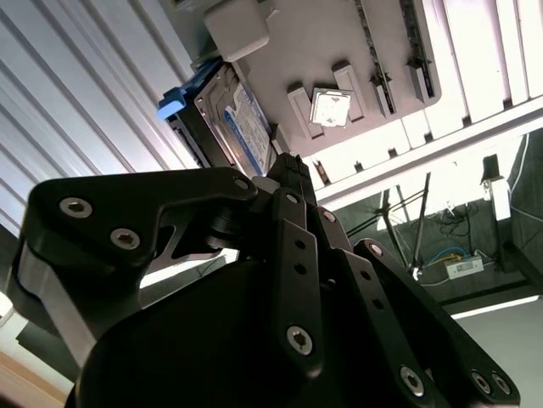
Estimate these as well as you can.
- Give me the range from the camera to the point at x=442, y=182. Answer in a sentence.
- The depth of the point at x=442, y=182 is 132.5 cm.
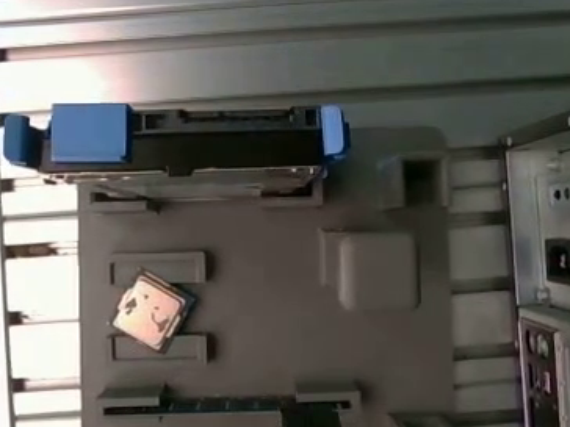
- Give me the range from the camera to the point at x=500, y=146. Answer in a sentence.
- The depth of the point at x=500, y=146 is 38.1 cm.
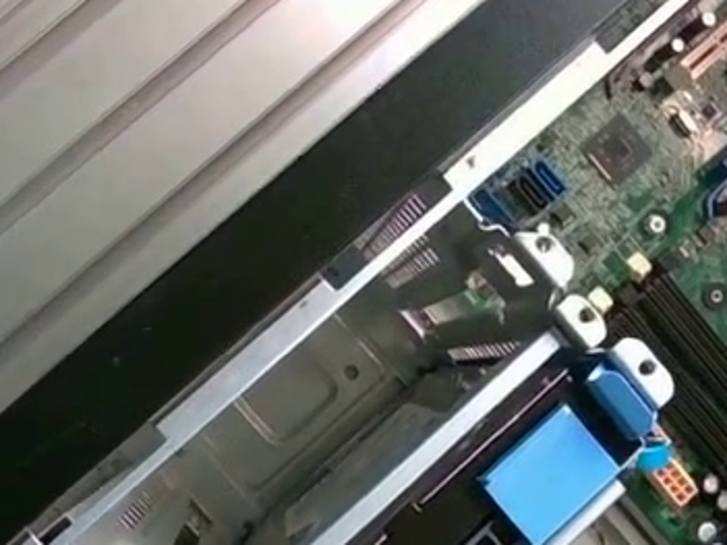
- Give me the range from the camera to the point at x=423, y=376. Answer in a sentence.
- The depth of the point at x=423, y=376 is 32.3 cm.
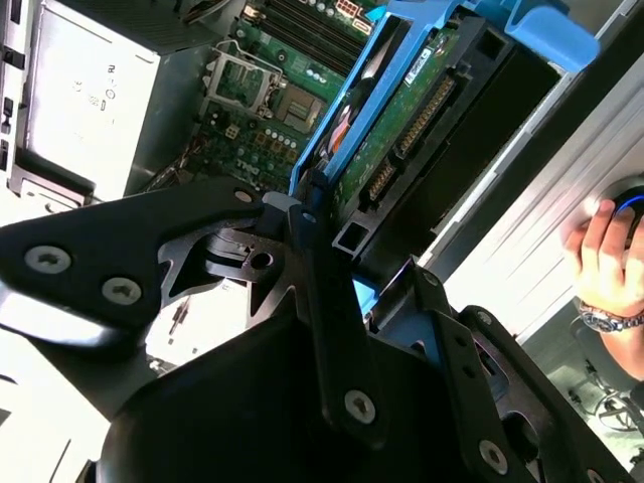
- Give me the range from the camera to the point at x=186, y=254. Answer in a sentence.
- The depth of the point at x=186, y=254 is 9.7 cm.
